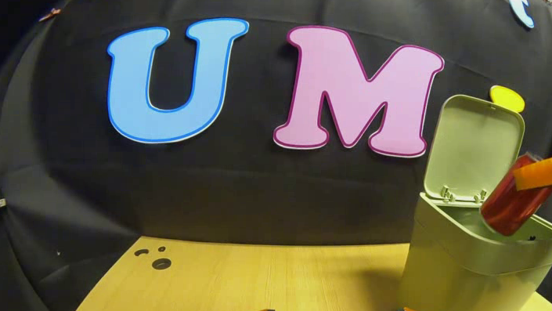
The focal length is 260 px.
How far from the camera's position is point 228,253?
59.8 centimetres

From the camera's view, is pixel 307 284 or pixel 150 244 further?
pixel 150 244

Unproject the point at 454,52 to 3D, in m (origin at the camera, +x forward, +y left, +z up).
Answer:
(0.443, -0.391, 0.309)

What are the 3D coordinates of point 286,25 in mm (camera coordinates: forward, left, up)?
(461, -4, 310)

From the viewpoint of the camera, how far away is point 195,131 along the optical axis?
516 mm

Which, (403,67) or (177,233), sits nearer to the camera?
(403,67)

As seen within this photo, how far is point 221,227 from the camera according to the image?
1.985ft

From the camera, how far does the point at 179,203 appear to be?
1.922ft

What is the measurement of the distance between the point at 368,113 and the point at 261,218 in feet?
1.219

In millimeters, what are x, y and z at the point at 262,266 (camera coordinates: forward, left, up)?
(544, 42, -295)

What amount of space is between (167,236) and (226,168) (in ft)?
1.001

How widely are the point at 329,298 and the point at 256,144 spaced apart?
1.296 feet

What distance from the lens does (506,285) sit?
16.9 cm

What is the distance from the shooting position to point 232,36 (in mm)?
456

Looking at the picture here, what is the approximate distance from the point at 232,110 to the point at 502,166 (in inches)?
21.11

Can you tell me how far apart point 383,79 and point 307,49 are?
17.3 centimetres

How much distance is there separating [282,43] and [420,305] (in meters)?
0.599

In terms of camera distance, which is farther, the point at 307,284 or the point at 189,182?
the point at 189,182

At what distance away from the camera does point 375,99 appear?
1.615 ft

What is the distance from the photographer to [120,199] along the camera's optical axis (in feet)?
1.907

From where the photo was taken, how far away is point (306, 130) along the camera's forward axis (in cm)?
51.5
